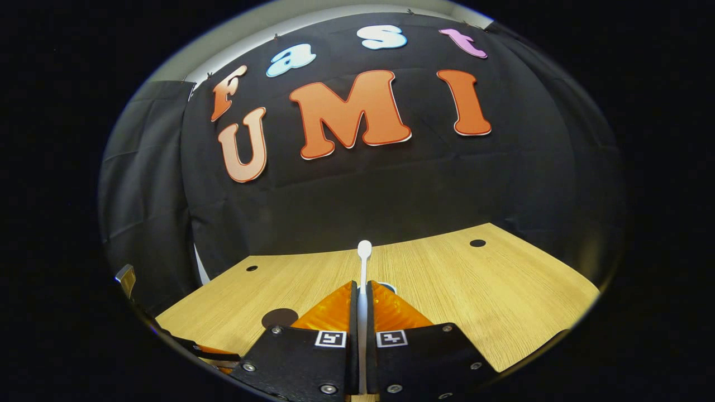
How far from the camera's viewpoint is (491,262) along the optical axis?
0.342 metres

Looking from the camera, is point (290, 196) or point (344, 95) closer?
point (344, 95)

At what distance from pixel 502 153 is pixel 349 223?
0.625 meters

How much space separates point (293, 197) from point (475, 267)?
611 millimetres

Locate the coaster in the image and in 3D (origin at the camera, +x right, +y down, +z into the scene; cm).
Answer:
(279,317), at (-18.0, 28.6, 29.7)

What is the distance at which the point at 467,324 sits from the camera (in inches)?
7.52

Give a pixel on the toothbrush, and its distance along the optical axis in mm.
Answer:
[364, 251], 175 mm

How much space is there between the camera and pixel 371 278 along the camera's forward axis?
0.433 meters

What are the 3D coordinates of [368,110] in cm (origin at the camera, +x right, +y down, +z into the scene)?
(2.9, -32.2, 46.3)

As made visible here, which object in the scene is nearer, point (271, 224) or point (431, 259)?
point (431, 259)

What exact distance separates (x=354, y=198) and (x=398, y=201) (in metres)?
0.143

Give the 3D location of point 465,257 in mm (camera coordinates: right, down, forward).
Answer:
(293, 161, 411)

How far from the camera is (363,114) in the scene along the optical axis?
47.0cm

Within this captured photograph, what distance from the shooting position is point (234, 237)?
2.083 feet

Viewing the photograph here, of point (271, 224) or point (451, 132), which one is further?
point (271, 224)

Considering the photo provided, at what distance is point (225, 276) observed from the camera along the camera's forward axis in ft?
1.666

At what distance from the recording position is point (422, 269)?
1.375 feet

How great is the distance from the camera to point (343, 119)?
0.481 meters

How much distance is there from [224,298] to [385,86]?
2.939 feet
